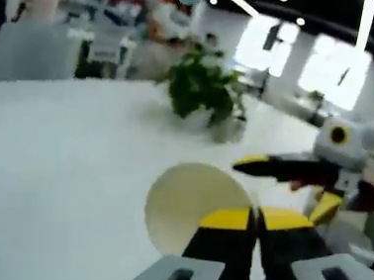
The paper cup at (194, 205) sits 0.12 m from the camera.
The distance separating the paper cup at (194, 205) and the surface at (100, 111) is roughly 0.80 m.
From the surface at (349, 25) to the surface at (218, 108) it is 4.48 m.
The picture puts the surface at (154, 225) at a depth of 0.13 m.
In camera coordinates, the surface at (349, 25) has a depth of 2.97 m.
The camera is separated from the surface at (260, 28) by 4.83 m.
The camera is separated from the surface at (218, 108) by 0.86 m.
